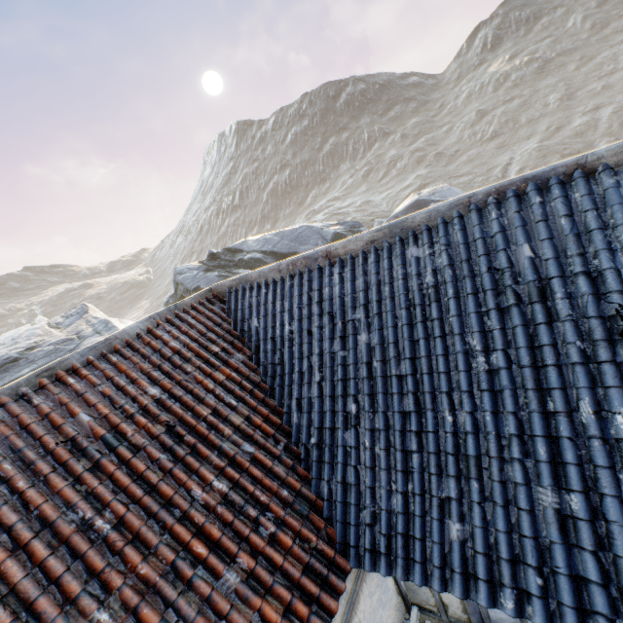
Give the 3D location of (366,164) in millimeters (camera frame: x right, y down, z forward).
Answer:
(12337, -33081, 69875)

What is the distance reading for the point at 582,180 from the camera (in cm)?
300

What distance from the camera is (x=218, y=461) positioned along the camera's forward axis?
12.3 ft

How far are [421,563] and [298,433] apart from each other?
1933 mm

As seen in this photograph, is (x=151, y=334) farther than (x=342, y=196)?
No

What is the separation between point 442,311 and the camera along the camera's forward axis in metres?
3.54

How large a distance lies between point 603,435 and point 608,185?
7.33ft

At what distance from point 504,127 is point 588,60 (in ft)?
71.4

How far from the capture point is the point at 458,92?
7344 centimetres

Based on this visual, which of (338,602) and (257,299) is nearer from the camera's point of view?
(338,602)

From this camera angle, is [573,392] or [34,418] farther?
[34,418]

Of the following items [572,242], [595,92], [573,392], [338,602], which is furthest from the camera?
[595,92]

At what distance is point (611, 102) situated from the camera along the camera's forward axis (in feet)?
133

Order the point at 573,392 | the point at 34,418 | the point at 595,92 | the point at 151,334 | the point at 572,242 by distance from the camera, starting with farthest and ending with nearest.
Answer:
the point at 595,92 → the point at 151,334 → the point at 34,418 → the point at 572,242 → the point at 573,392

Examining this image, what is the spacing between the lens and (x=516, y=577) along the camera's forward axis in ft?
8.55

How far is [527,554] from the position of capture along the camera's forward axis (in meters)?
2.58

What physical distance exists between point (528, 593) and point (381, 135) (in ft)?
288

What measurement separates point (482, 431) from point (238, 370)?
341cm

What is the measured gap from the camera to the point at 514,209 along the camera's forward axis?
3283 mm

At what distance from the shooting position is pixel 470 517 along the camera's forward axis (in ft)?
9.52

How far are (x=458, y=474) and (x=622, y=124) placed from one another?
51504mm

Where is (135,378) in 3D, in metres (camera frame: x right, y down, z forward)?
(-2.40, 0.91, 4.26)

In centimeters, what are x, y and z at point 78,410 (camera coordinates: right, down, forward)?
(-276, 117, 369)
